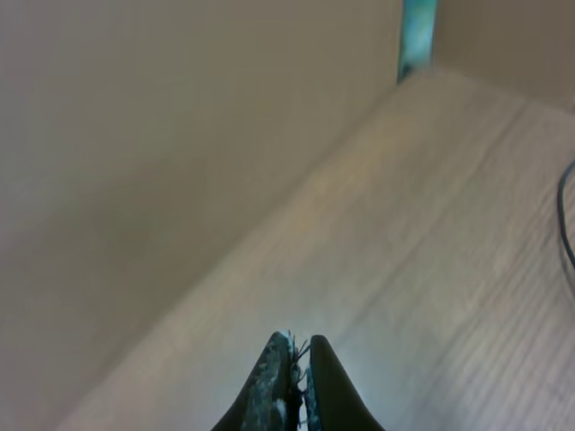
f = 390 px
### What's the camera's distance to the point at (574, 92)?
approx. 18.5 inches

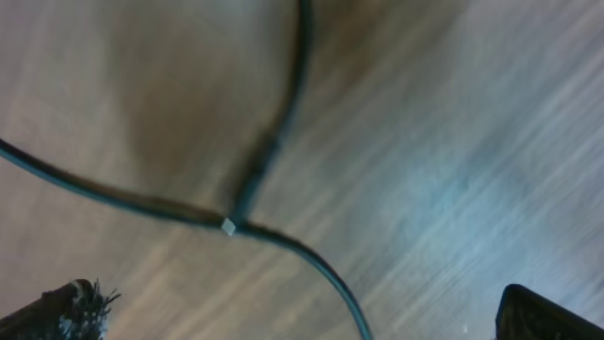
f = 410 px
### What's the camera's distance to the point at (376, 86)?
approx. 5.5 inches

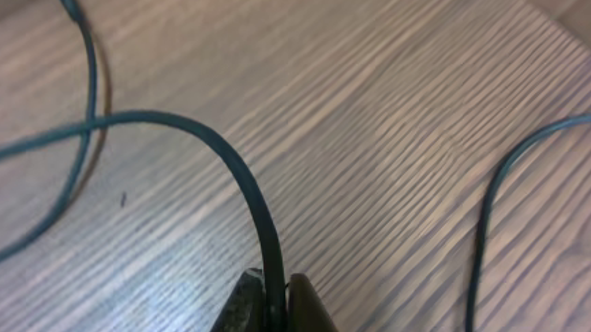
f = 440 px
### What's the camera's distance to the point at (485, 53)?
approx. 11.0 inches

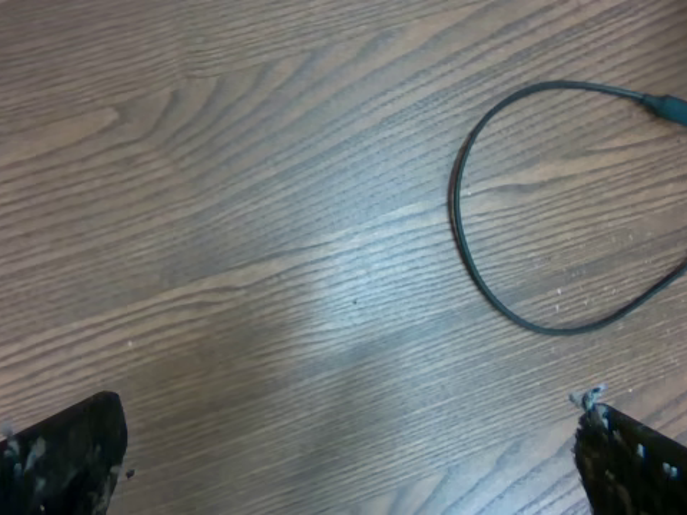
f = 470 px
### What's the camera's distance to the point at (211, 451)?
approx. 10.9 inches

